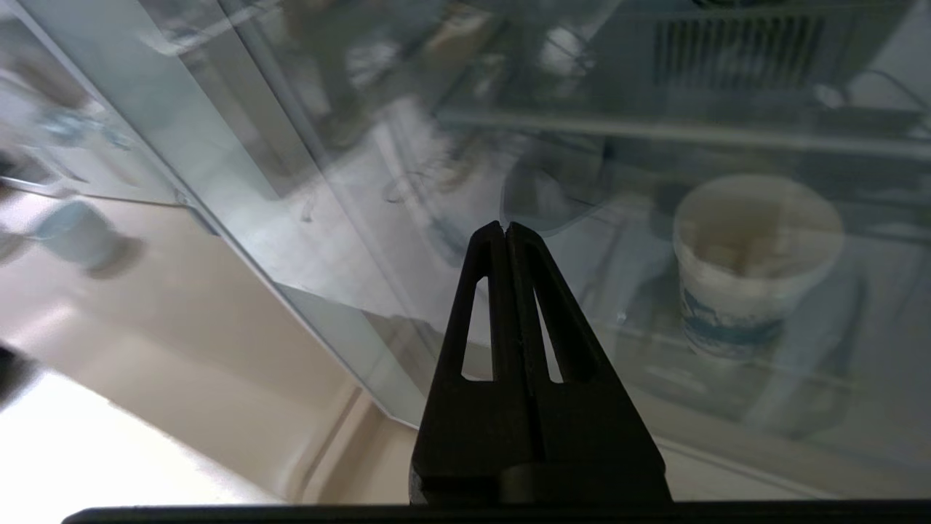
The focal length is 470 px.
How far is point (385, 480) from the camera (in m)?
0.370
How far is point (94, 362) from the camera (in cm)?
55.1
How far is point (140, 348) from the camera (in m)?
0.545
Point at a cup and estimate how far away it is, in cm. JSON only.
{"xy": [76, 233], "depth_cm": 66.5}
